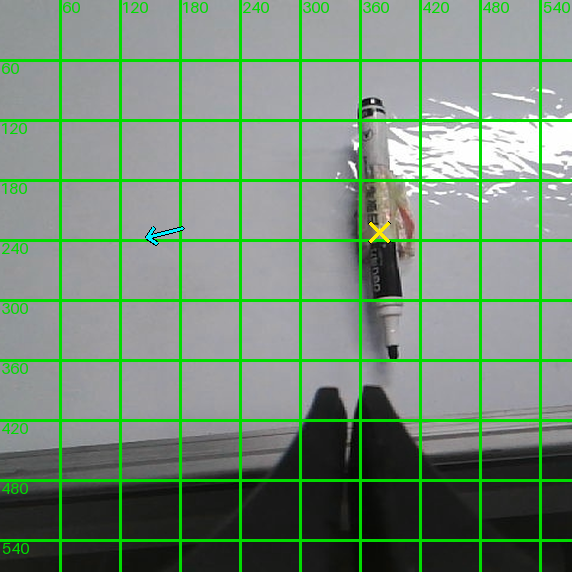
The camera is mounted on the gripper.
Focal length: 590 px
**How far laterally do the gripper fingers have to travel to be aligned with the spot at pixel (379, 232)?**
1.8 cm right.

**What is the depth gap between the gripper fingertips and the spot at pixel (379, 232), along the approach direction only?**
17.7 cm ahead.

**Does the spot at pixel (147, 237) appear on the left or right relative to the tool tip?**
Should be left.

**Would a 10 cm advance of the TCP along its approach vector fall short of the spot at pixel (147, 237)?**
Yes.

